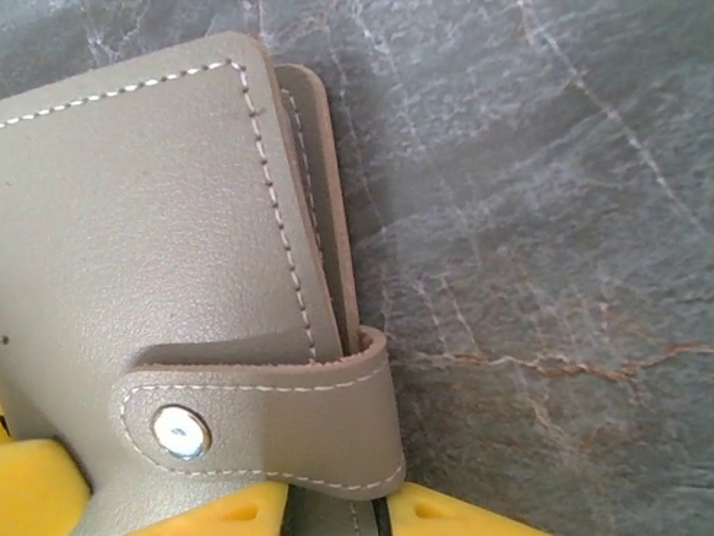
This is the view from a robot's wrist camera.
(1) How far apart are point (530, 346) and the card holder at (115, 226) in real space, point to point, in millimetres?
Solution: ~62 millimetres
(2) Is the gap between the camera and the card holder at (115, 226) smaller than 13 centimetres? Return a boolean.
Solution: true
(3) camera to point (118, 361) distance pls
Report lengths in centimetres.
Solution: It's 8.7 centimetres away.
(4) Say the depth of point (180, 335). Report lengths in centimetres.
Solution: Roughly 8.3 centimetres.
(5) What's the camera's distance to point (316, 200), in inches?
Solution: It's roughly 3.2 inches from the lens.
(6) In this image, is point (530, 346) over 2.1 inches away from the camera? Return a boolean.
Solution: true
